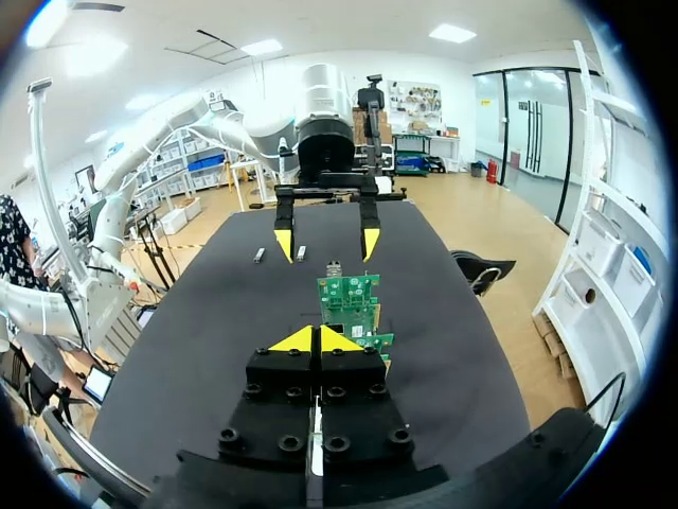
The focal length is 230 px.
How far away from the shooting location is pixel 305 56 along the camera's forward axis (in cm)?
278.0

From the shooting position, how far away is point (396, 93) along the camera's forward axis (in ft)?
10.156

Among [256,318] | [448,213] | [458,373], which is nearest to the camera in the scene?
[458,373]

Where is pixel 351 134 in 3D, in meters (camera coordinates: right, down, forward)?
(0.031, -0.134, 0.239)

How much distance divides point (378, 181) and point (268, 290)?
7.088 ft

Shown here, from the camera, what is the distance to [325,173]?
280 millimetres

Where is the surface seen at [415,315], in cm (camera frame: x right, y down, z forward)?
(15.4, 11.5, 34.4)

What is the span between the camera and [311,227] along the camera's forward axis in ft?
2.123

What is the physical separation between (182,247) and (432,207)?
299.5 cm

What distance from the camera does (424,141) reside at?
3442 millimetres

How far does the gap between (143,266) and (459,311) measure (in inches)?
114.45

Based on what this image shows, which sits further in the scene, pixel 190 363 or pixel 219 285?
pixel 219 285

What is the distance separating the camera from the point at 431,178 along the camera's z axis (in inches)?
130.82

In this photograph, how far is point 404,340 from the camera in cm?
30.6

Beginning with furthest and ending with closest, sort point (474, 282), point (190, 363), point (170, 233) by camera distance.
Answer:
point (170, 233) → point (474, 282) → point (190, 363)

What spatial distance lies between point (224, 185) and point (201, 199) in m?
0.633

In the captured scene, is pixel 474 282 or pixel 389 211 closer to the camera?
pixel 389 211

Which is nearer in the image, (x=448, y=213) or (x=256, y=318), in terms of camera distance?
(x=256, y=318)

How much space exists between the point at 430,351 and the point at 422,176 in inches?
146.86

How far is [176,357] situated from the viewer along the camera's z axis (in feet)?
0.954

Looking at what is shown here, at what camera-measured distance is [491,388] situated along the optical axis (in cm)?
19.9

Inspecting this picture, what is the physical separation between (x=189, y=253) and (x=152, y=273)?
1.635 ft

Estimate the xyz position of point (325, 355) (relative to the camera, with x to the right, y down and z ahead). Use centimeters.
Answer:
(0.0, 4.2, 8.0)
